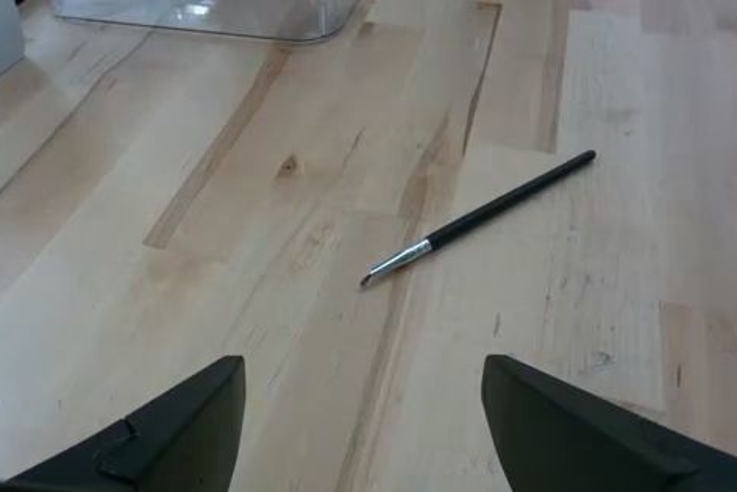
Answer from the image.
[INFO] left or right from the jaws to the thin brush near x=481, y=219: right
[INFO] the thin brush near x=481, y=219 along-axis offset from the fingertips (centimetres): 12.0
